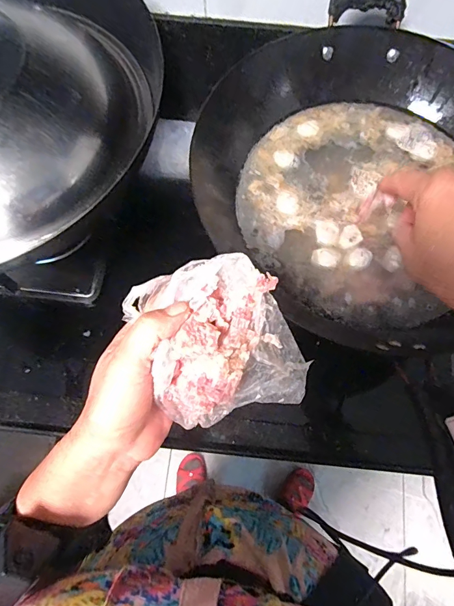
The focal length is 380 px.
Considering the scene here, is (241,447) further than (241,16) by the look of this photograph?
No

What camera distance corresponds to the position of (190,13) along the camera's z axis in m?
0.588

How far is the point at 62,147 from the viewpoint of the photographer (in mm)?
396

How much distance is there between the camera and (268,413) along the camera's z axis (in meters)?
0.484

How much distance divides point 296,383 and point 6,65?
39.2 centimetres

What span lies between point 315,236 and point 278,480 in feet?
3.144

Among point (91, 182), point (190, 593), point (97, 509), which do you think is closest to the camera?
point (190, 593)

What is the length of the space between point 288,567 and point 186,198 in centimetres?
49.0

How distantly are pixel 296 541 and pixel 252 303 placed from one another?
0.748 feet

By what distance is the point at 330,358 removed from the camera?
1.569 feet

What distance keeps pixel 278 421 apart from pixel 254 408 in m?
0.035

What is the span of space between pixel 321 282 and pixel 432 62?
30.9 cm

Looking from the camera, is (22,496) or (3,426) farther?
(3,426)

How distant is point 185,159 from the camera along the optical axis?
1.912 feet

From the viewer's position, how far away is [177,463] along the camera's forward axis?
3.991 feet

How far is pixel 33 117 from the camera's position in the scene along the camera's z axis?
1.240 feet

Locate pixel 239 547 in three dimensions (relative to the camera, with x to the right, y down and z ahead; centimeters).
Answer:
(1.1, 20.2, 30.3)

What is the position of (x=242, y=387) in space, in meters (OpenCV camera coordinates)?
(0.010, 0.054, 0.237)

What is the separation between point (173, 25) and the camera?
1.946 ft

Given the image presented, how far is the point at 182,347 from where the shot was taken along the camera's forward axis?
232 mm

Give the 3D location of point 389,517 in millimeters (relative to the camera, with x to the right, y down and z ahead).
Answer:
(515, 681, 1147)

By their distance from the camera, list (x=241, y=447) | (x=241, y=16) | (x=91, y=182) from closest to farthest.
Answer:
(x=91, y=182), (x=241, y=447), (x=241, y=16)

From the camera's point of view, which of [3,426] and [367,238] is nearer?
[367,238]
